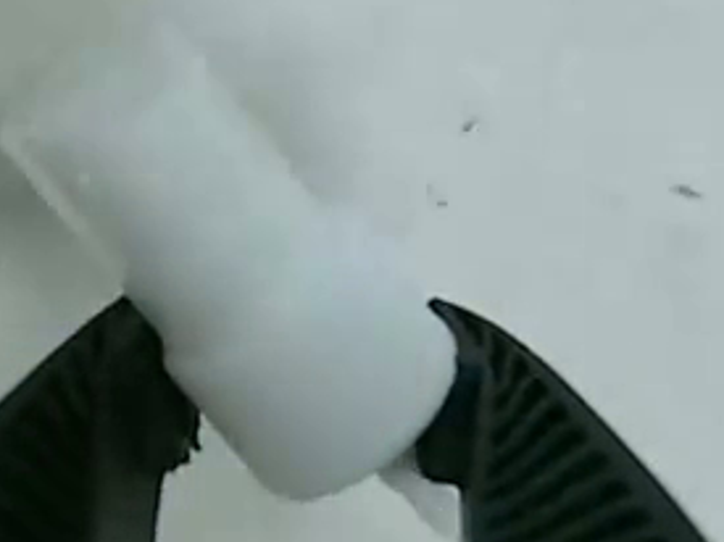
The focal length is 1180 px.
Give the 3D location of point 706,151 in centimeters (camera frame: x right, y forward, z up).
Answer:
(4.3, 14.6, 1.5)

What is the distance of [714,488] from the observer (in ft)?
0.54

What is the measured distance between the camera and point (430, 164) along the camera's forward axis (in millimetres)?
144

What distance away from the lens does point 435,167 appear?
0.14m

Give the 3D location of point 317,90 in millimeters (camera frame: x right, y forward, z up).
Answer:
(-5, 142, 22)

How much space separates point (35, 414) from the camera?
0.11 meters

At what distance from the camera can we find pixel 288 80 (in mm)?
142

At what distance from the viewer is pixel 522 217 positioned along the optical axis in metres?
0.15

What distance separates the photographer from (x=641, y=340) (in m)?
0.15

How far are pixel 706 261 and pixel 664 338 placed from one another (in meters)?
0.01

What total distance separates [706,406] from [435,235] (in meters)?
0.04

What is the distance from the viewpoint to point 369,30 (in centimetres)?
13.8

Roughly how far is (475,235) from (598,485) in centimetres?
4.9

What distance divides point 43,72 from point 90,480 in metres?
0.06

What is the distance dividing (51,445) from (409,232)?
0.06 metres

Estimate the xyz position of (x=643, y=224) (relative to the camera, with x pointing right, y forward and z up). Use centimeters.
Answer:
(3.5, 14.9, 0.6)

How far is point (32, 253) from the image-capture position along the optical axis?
146mm
